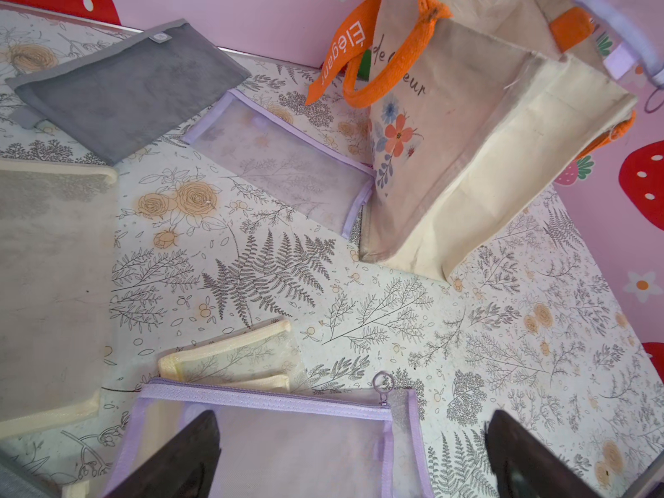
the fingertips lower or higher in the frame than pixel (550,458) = higher
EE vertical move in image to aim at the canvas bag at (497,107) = up
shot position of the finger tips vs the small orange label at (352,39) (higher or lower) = lower
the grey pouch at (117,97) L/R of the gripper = left
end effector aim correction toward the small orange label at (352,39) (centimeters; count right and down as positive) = [-1, -16]
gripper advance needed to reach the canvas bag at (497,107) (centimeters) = 18
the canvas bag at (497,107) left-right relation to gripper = right
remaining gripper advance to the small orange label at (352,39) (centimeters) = 34
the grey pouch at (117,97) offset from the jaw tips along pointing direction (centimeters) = 32
